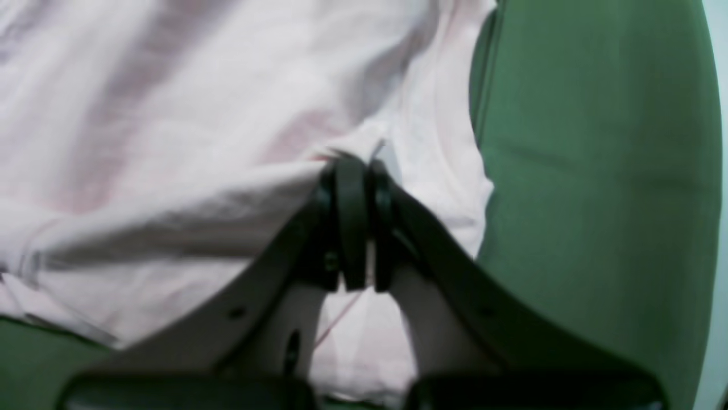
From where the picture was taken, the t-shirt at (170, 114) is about 19.5cm away.
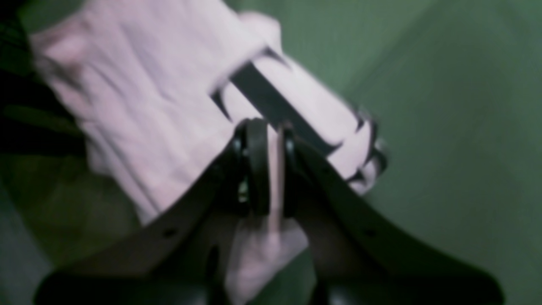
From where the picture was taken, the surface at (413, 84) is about 17.1cm away.
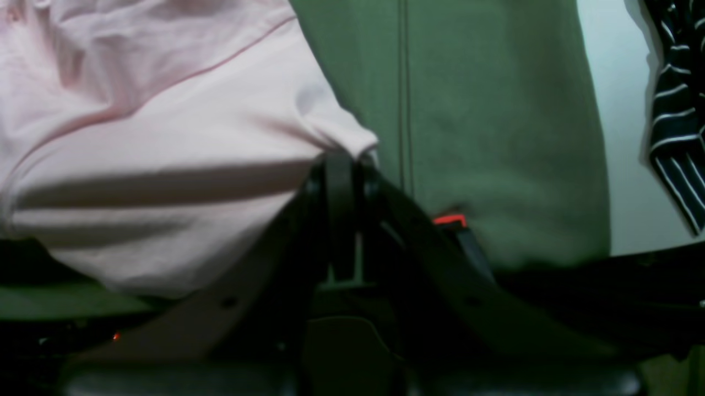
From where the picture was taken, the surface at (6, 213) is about 16.1cm away.
